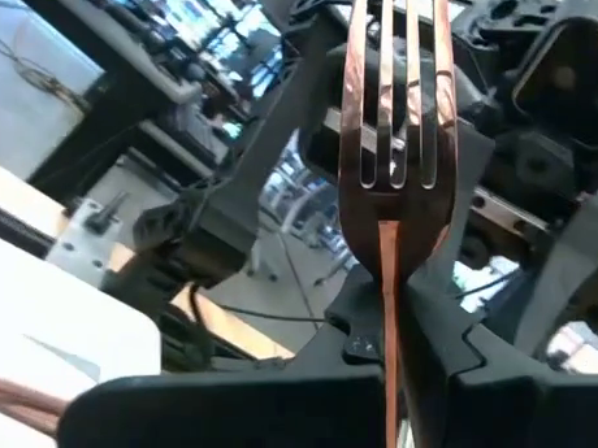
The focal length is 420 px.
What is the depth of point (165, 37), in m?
0.992
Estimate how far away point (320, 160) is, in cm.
20.7
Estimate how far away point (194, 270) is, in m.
0.390
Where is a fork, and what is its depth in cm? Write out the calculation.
Location: (394, 200)
Endpoints: (339, 210), (449, 215)
Span in the image = sqrt((449 - 339)^2 + (215 - 210)^2) = 110 px
Actual span ≈ 2.4 cm
Depth = focal length * actual span / span in the image = 420 * 2.4 / 110 = 9.2 cm
